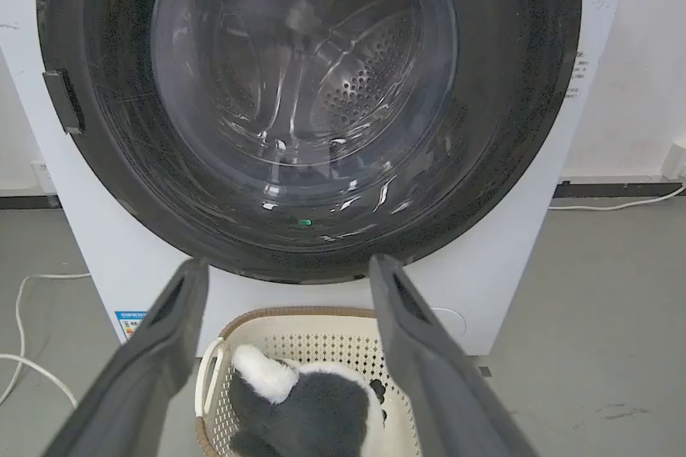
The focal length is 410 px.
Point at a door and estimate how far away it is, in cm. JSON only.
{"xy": [302, 80], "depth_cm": 44.3}
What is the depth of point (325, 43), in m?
0.419
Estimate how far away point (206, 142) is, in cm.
47.0
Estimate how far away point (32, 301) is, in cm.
84.8
